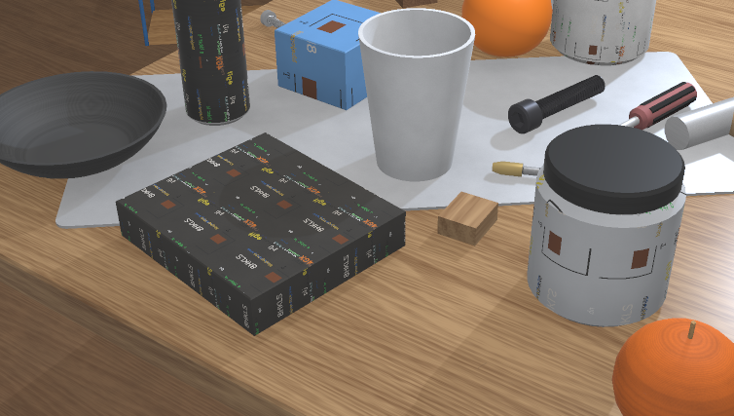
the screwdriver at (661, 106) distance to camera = 81.0 cm
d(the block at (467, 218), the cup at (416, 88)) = 9.7 cm
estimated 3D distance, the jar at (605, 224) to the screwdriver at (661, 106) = 27.1 cm
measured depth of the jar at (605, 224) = 57.4 cm
